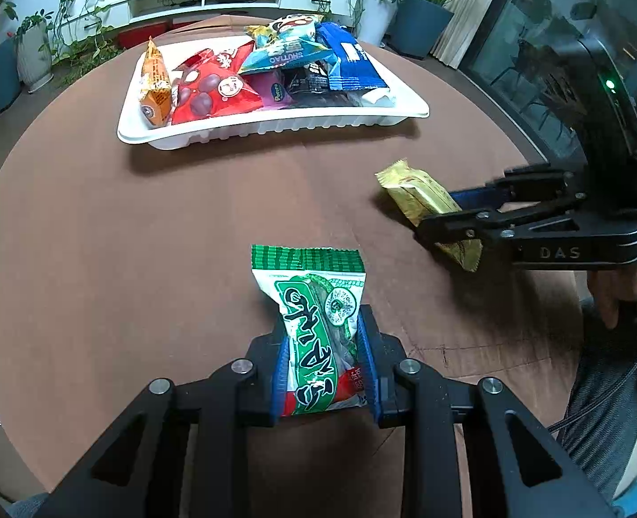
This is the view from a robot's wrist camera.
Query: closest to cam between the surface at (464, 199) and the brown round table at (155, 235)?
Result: The brown round table at (155, 235).
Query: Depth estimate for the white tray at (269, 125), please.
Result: Approximately 0.198 meters.
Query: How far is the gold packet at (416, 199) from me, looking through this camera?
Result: Approximately 0.170 meters.
